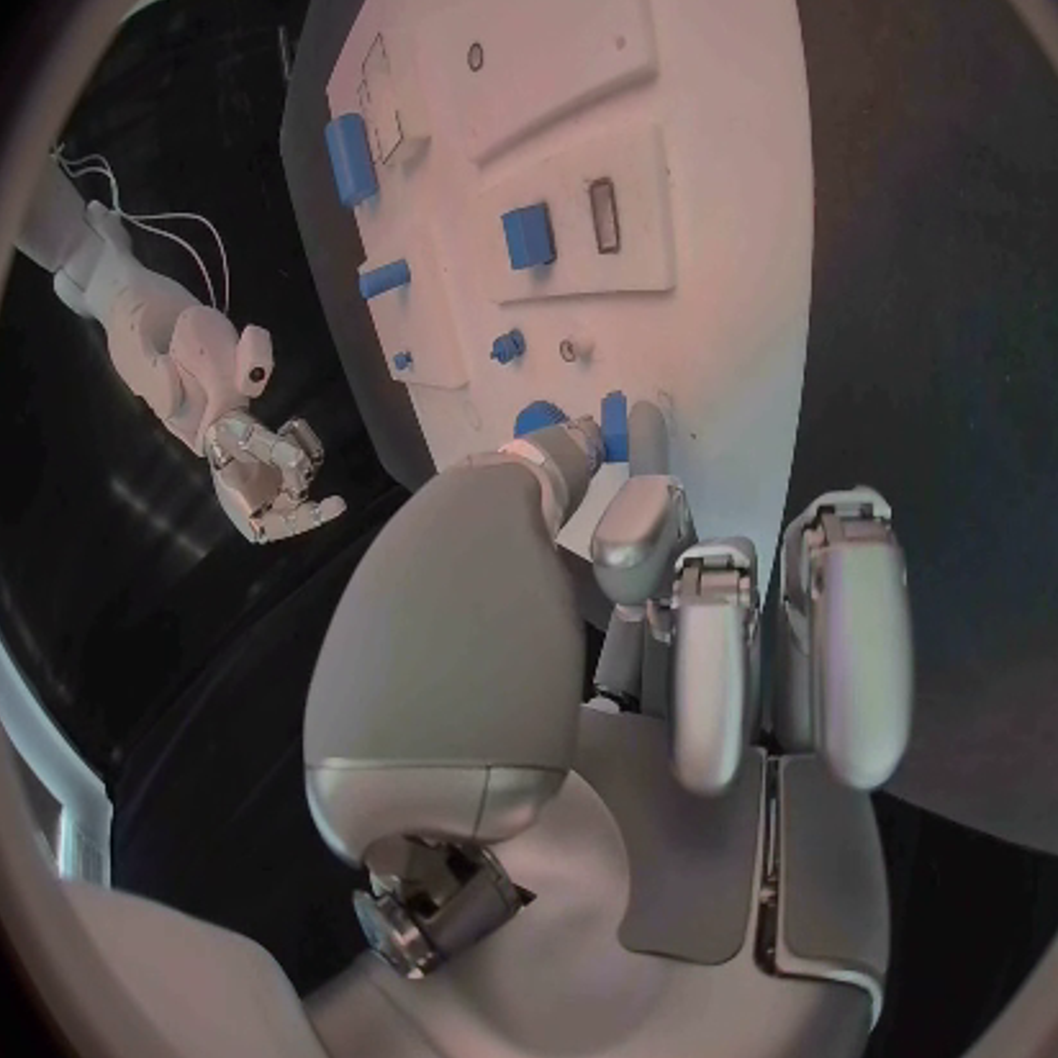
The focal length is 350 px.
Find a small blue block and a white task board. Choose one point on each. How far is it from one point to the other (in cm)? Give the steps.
Small blue block: pixel (530, 237), depth ≈ 13.8 cm
White task board: pixel (715, 312), depth ≈ 12.5 cm
Difference in the image plane ≈ 8.3 cm
Depth difference = 13.8 − 12.5 = 1.3 cm
Straight-line distance = √(difference in the image plane² + depth difference²) = √(8.3² + 1.3²) = 8.4 cm
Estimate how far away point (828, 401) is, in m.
0.11
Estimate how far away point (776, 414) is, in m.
0.13
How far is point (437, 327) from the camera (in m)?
0.24
